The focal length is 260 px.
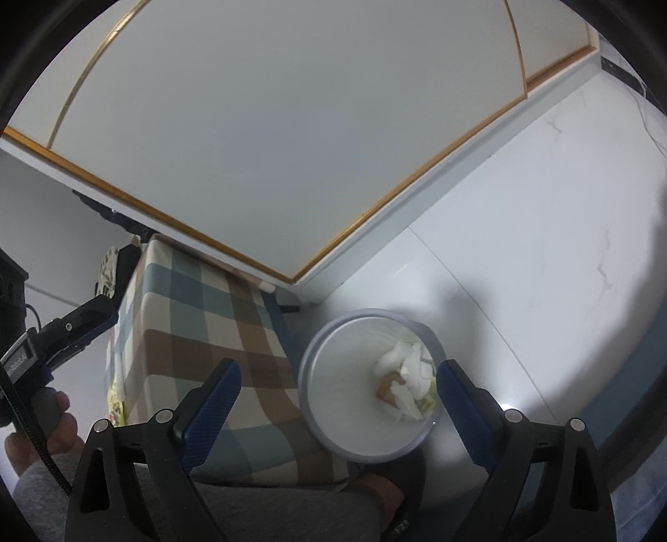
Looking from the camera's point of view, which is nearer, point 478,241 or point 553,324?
point 553,324

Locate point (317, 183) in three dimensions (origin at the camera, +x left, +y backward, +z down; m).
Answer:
(0.038, -0.405, -0.178)

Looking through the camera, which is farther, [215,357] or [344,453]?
[215,357]

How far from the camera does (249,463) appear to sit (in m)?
0.220

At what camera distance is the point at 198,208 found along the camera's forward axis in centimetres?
33.5

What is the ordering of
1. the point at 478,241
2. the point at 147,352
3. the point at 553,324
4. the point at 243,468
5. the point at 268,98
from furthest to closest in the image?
the point at 478,241 → the point at 553,324 → the point at 268,98 → the point at 147,352 → the point at 243,468

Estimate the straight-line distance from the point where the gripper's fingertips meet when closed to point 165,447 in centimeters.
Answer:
9.4

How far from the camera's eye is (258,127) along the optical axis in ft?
0.944

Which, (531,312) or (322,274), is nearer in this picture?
(531,312)

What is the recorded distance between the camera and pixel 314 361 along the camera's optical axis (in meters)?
0.353

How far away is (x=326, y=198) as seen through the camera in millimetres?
438

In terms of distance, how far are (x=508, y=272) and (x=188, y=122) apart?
23.48 inches

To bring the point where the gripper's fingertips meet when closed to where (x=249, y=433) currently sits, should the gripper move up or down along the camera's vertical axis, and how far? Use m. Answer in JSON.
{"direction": "down", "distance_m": 0.134}

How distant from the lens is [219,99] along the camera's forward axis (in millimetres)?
230

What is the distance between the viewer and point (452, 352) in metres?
0.458

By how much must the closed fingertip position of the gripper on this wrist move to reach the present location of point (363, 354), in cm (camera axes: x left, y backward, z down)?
(-4.0, -31.5, 7.8)

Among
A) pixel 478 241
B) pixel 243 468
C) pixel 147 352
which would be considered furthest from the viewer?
pixel 478 241

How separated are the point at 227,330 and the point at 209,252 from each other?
138mm

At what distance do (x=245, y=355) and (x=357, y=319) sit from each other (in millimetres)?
181

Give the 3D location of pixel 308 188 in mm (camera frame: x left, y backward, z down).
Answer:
(53, -406, -169)

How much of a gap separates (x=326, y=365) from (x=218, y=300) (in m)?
0.212

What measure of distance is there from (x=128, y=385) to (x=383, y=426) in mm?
443

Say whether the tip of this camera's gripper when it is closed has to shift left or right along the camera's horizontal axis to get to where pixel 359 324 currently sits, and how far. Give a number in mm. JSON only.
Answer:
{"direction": "right", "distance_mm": 26}

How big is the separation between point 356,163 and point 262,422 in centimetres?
42.5

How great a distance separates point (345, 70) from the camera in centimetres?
26.4

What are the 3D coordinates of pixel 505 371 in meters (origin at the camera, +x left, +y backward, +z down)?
(-0.307, -0.389, 0.151)

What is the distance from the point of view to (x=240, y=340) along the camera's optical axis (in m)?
0.386
